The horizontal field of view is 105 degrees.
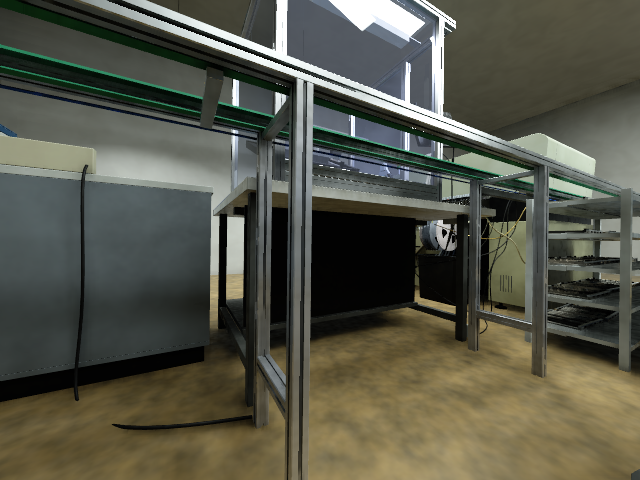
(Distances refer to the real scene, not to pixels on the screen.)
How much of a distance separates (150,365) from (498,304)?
2695 mm

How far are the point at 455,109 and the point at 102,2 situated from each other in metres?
6.828

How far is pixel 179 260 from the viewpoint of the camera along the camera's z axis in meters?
1.098

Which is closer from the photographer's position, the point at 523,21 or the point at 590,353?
the point at 590,353

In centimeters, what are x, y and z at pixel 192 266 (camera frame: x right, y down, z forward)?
(-57.7, 12.0, 112.3)

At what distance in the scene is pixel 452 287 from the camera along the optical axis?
2.232 metres

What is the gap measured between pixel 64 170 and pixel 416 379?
5.234ft

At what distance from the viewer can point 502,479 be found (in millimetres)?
604

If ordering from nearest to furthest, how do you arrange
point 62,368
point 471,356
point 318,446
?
point 318,446
point 62,368
point 471,356

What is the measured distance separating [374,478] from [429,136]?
3.098ft

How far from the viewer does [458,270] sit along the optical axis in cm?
145.4

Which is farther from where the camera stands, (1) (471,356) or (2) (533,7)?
(2) (533,7)

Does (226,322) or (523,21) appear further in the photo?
(523,21)

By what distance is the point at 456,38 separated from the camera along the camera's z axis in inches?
145.15

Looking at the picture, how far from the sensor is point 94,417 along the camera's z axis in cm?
79.3

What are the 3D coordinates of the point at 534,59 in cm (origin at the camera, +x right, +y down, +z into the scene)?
(353.3, -297.3, 408.8)

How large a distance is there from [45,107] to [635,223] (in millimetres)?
9366

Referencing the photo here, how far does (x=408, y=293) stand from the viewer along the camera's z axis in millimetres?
1694

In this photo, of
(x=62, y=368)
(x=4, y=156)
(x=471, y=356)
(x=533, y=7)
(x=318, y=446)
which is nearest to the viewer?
(x=318, y=446)

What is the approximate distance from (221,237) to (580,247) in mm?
2970

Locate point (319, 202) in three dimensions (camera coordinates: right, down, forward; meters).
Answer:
(-0.002, -0.161, 1.065)

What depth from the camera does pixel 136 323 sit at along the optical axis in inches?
40.37

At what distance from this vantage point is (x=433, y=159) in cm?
111.0
